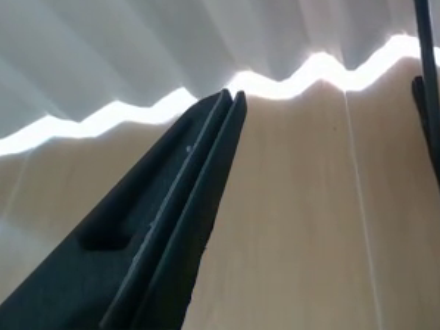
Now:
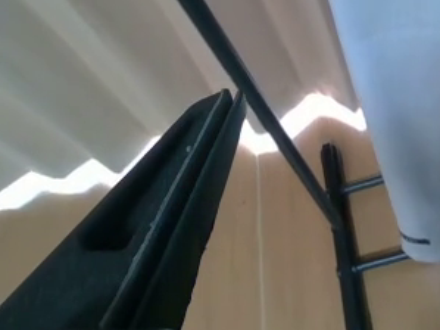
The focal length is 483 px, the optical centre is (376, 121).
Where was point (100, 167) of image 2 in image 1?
[188, 96]
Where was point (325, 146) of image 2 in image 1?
[417, 79]
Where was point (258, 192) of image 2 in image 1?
[348, 121]
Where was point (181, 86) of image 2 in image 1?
[281, 15]
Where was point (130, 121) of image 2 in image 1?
[223, 52]
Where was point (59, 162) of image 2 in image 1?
[149, 89]
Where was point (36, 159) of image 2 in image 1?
[128, 84]
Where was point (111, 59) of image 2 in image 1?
out of view
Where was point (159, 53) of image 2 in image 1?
out of view
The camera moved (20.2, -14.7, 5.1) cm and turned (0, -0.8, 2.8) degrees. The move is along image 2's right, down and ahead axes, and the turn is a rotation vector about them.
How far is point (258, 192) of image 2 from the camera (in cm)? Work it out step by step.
In image 1: (348, 121)
Lens distortion: small
Without the rotation = (348, 121) rotated by (0, 0.8, -2.8) degrees = (355, 122)
Shift in x = 355 - 258 = 97 px
Pixels from centre = 355 - 376 = -21 px
Depth = (focal length × move right - pixels from centre × move ahead) / shift = (483 × 20.2 - (-21) × 5.1) / 97 = (9756.6 - (-107.1)) / 97 = 9863.7 / 97 = 101.7 cm
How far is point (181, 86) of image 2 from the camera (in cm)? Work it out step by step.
In image 1: (281, 15)
Lens distortion: small
Without the rotation = (281, 15) rotated by (0, 0.8, -2.8) degrees = (283, 20)
Shift in x = 283 - 181 = 102 px
Pixels from centre = 283 - 376 = -93 px
Depth = (focal length × move right - pixels from centre × move ahead) / shift = (483 × 20.2 - (-93) × 5.1) / 102 = (9756.6 - (-474.3)) / 102 = 10230.9 / 102 = 100.3 cm
